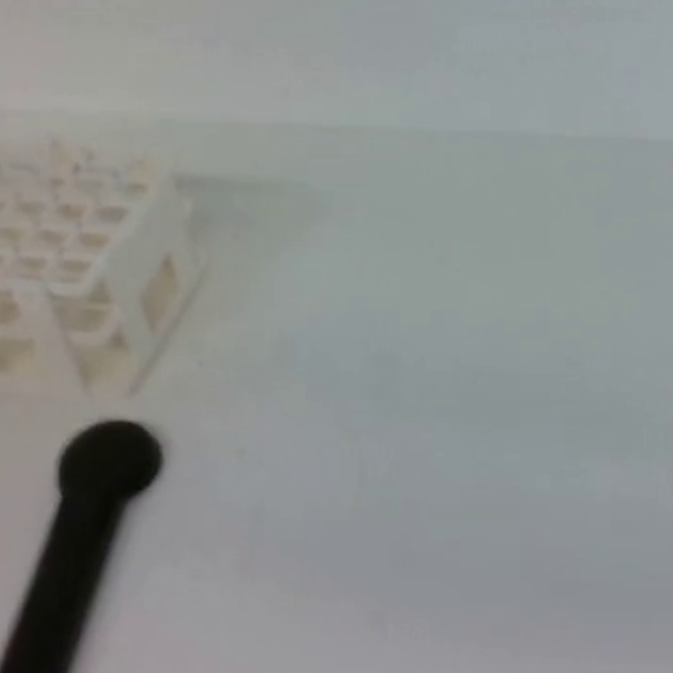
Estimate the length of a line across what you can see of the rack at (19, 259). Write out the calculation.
Physical span ≈ 11.8 cm
Edges: (15, 387), (31, 139)
Span in pixels = sqrt((31 - 15)^2 + (387 - 139)^2) = 249 px
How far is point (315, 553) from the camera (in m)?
0.45
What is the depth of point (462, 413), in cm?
49.1
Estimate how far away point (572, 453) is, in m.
0.48
